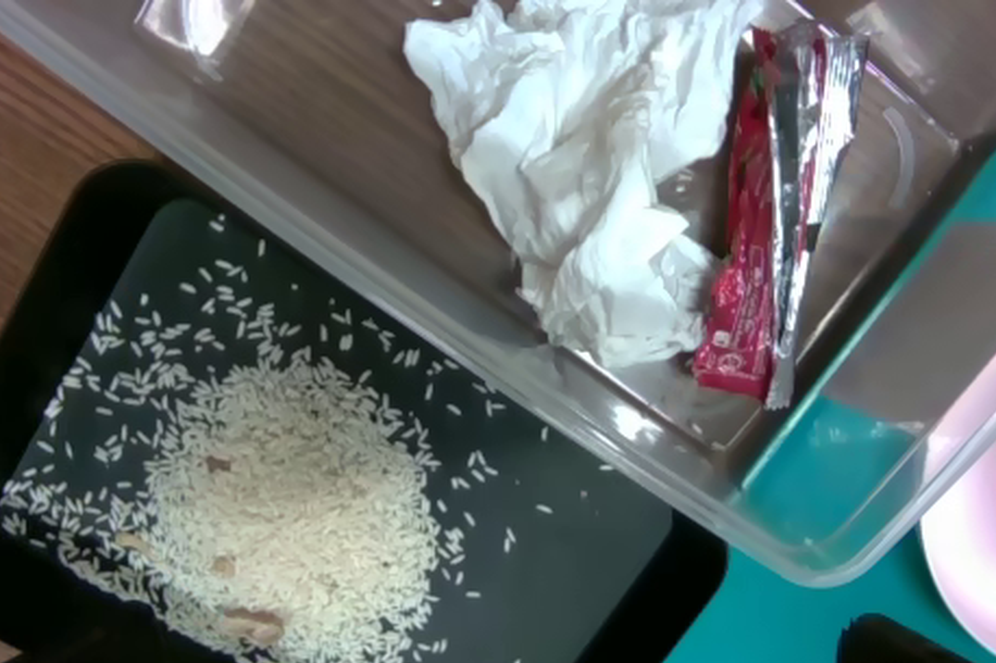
1. In which direction and by how much should the end effector translate sideways to align with the black tray at pixel column 64, row 288 (cm)? Format: JSON Count right as positive.
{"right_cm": -16.6}
2. how far ahead of the gripper tips is the black tray at pixel column 64, row 288 along its axis
Answer in cm. Format: JSON
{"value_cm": 18.3}
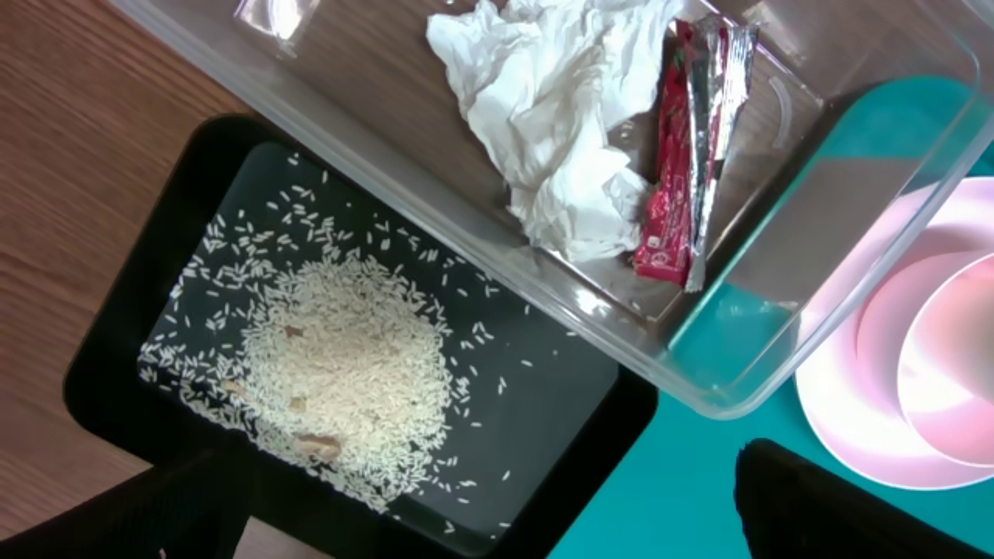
3. In which direction and by how much should the end effector translate sideways to align with the black tray at pixel column 623, row 406 (cm)? Format: JSON Use signs: + is right.
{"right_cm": 7.5}
4. how far ahead of the gripper tips is the black tray at pixel column 623, row 406 along its axis
Answer in cm. Format: JSON
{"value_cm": 16.9}
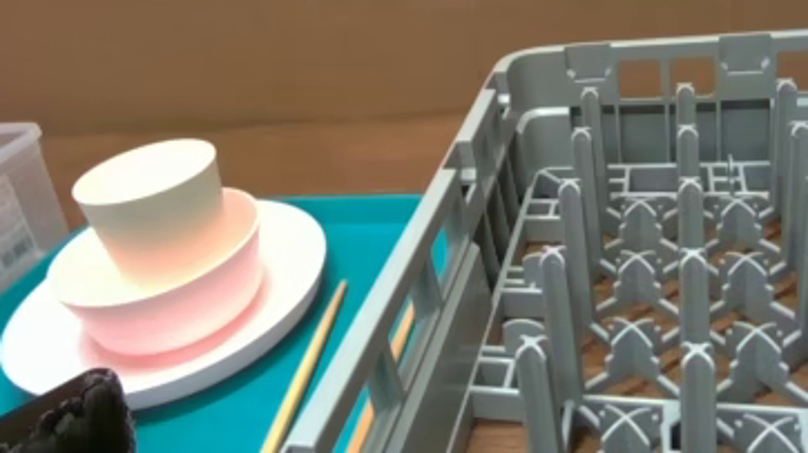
5. In which direction and by how much should the end effector translate sideways to align with the pink bowl at pixel column 166, row 306 (cm)? Format: JSON Use signs: + is right.
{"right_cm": -15.9}
6. how far ahead of the gripper tips is the pink bowl at pixel column 166, row 306 along its axis
Answer in cm. Format: JSON
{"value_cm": 23.1}
